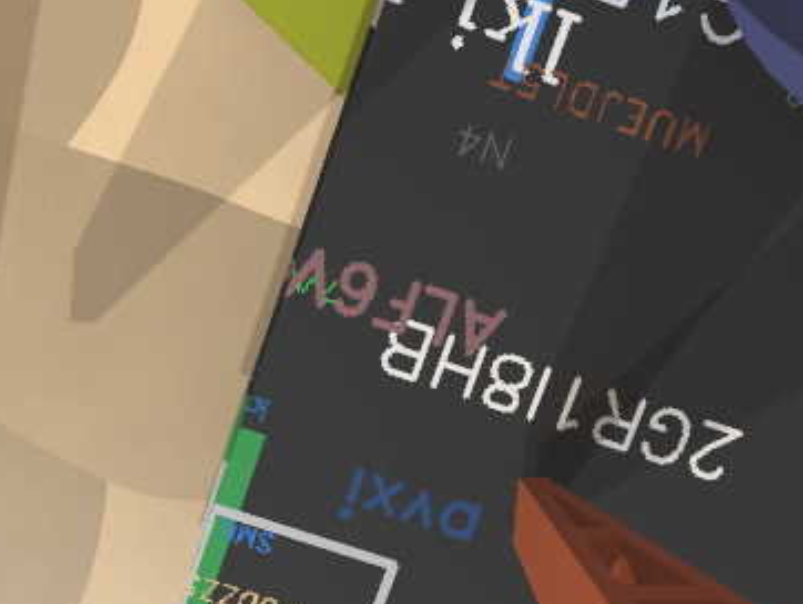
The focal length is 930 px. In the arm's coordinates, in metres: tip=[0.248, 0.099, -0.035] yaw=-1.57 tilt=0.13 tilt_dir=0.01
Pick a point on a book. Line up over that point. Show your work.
Book: pixel (619, 294)
Where the gripper would land: (220, 451)
Gap right in the image ≈ 0.062 m
Gap up in the image ≈ 0.033 m
Image right, in the arm's axes = (cos(yaw), sin(yaw)) = (cos(-1.57), sin(-1.57)) = (0.001, -1.000)
Image up, in the arm's axes = (-sin(yaw), cos(yaw)) = (1.000, 0.001)
Move = gap right × image right + gap up × image up = 0.062 × (0.001, -1.000) + 0.033 × (1.000, 0.001) = (0.033, -0.062) m
New position = tip + move = (0.248, 0.099) + (0.033, -0.062) = (0.281, 0.037) m
Distance to move = √(0.033² + (-0.062)²) = 0.070 m
Lined up before moving (within 0.02 m)? 0.070 ≥ 0.02, so no
